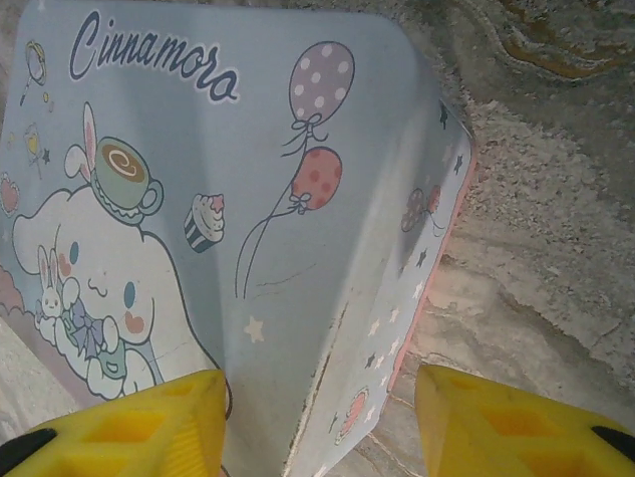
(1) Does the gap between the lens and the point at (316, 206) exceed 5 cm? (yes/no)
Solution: Yes.
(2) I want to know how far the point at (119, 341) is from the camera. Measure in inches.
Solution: The point at (119, 341) sits 4.7 in from the camera.
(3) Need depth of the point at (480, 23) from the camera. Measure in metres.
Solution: From the viewpoint of this photo, the point at (480, 23) is 0.135 m away.
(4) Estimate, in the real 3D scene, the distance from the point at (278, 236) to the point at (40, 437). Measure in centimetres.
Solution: The direct distance between the point at (278, 236) and the point at (40, 437) works out to 5.4 cm.
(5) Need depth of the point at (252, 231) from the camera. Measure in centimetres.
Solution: The point at (252, 231) appears at a camera distance of 9.0 cm.
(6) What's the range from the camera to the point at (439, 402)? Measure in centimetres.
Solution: The point at (439, 402) appears at a camera distance of 7.7 cm.
